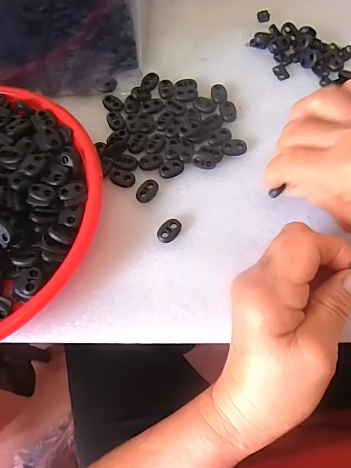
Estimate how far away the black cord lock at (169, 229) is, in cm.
29.6
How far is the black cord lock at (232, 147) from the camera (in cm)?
32.3
